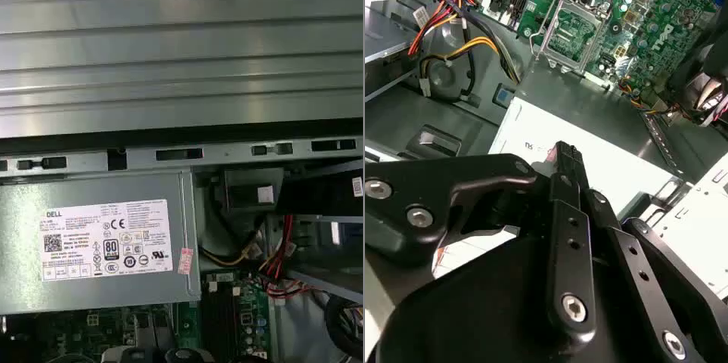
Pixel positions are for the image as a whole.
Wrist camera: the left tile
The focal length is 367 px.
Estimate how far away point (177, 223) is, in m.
0.22
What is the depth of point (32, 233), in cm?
21.5
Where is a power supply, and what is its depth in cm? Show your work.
Pixel: (89, 242)
Edge pixels: (78, 178), (88, 307)
Size in the image = sqrt((88 - 78)^2 + (307 - 178)^2) = 129 px
True size: about 7.6 cm
Depth = focal length * true size / size in the image = 367 * 7.6 / 129 = 21.6 cm
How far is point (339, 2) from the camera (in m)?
0.40
